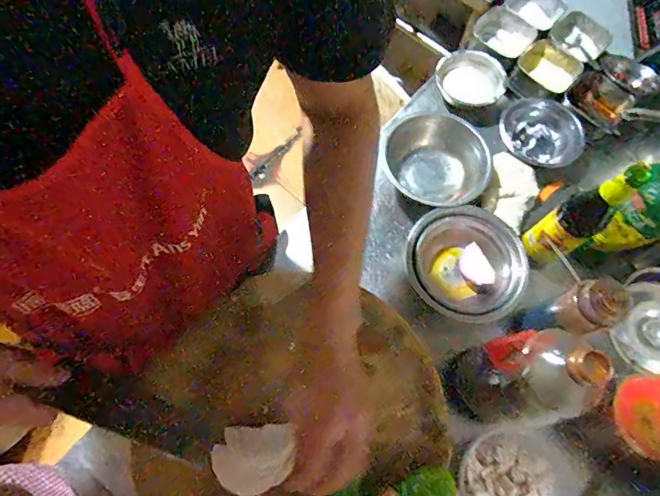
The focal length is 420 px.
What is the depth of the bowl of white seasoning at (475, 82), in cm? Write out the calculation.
Edge pixels: (435, 78), (507, 78)
True size ≈ 13.6 cm
Size in the image = 507 − 435 = 72 px
Distance from the camera = focal length × true size / size in the image = 420 × 13.6 / 72 = 79.3 cm
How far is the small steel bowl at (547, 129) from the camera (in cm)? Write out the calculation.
Edge pixels: (498, 131), (584, 131)
True size ≈ 15.6 cm
Size in the image = 584 − 498 = 86 px
Distance from the camera = focal length × true size / size in the image = 420 × 15.6 / 86 = 76.2 cm
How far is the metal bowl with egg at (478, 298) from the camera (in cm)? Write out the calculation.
Edge pixels: (405, 265), (529, 265)
True size ≈ 19.4 cm
Size in the image = 529 − 405 = 124 px
Distance from the camera = focal length × true size / size in the image = 420 × 19.4 / 124 = 65.7 cm
